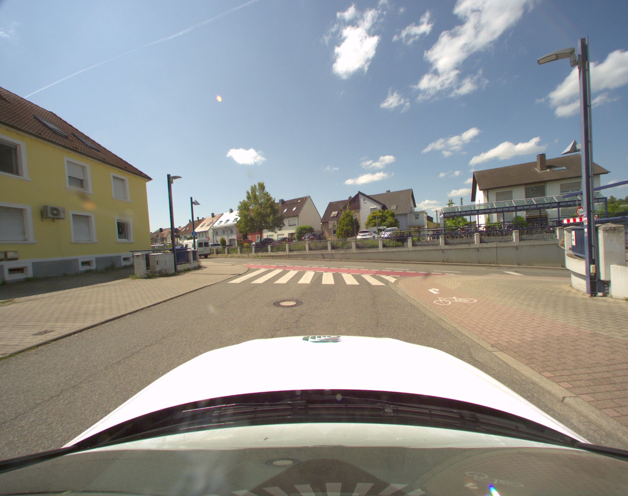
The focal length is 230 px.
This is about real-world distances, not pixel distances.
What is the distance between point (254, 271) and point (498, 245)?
1855 cm

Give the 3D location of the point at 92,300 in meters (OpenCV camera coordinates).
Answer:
(-6.33, 1.49, 6.59)

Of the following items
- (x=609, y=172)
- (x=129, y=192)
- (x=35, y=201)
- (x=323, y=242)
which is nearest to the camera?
(x=35, y=201)

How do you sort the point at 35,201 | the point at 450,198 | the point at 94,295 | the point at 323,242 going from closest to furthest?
the point at 94,295
the point at 35,201
the point at 323,242
the point at 450,198

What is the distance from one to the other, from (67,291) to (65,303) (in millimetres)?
2493

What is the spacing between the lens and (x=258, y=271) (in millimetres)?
13841

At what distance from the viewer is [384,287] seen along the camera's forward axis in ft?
27.8

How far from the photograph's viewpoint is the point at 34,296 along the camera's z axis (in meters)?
7.30

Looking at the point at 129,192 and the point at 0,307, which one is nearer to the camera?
the point at 0,307

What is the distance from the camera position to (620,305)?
4.22m

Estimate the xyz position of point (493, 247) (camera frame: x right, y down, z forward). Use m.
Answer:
(13.94, 0.04, 18.66)

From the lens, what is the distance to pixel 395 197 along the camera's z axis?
43240mm

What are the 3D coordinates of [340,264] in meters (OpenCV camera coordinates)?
(1.77, 1.41, 19.17)

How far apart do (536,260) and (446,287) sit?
51.5 ft

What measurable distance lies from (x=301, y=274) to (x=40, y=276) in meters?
13.0

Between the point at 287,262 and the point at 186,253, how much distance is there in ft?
26.8

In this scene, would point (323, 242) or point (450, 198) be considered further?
point (450, 198)

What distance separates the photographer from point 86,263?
14.3m

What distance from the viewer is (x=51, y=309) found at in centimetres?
580

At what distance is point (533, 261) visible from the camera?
1779cm

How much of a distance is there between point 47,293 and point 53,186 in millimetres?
8451

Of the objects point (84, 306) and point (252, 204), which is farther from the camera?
point (252, 204)

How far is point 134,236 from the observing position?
1798 cm
